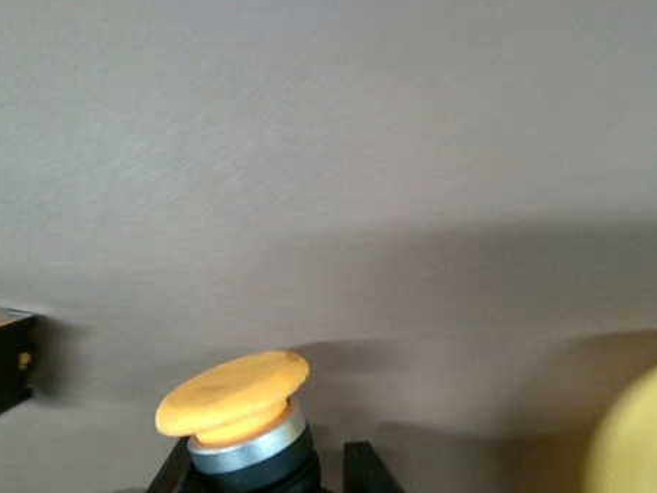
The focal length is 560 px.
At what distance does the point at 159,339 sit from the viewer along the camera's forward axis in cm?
17.9

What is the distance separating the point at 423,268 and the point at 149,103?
9.7 cm

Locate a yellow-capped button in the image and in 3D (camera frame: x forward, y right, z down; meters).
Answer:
(235,399), at (0.132, -0.022, 0.037)

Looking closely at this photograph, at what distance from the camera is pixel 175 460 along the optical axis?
0.14 m

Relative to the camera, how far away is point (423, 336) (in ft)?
0.55

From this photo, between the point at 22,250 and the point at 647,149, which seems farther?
the point at 22,250

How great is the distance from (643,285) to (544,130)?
5.1cm

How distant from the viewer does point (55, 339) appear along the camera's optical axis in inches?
7.23

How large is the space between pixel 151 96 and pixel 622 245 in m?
0.14

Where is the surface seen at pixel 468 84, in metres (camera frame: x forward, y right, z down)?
(0.159, 0.039, -0.046)

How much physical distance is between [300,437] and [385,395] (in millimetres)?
41

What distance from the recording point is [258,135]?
0.17 metres

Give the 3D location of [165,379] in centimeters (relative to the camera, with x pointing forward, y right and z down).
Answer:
(17.9, -5.3, 4.3)

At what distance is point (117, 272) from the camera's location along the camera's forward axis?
0.586 feet

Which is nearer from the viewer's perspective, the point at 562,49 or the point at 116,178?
the point at 562,49

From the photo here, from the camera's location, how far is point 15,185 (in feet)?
0.59

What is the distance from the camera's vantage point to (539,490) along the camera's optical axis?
0.17 metres

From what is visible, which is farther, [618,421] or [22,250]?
[22,250]
